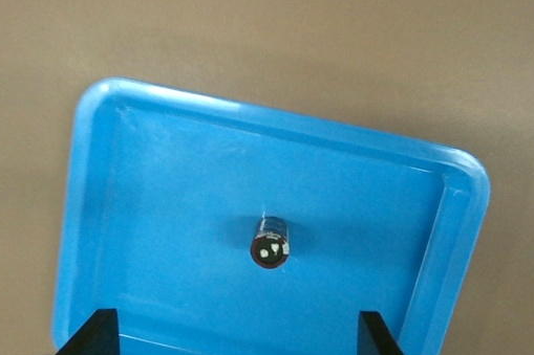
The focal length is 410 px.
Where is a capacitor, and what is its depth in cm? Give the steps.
Pixel: (270, 245)
Endpoints: (252, 242), (287, 242)
Size in the image = 287 - 252 = 35 px
Actual size ≈ 2.7 cm
Distance = focal length · actual size / size in the image = 410 · 2.7 / 35 = 31.6 cm
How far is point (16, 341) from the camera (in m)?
0.394
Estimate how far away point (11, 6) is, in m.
0.333
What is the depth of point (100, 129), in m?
0.332
